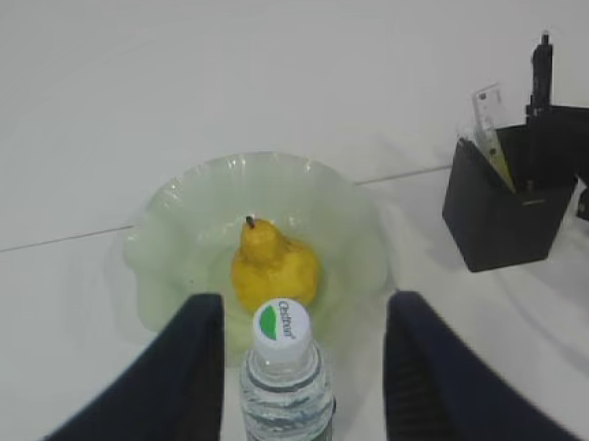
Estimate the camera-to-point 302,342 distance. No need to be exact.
14 inches
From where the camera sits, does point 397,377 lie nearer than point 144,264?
yes
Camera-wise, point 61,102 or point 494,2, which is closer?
point 61,102
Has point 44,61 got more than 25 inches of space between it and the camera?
yes
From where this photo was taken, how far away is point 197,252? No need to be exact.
24 inches
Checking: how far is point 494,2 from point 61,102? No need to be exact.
22 inches
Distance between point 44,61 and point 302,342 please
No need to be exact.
24 inches
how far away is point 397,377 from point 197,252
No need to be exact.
20 inches
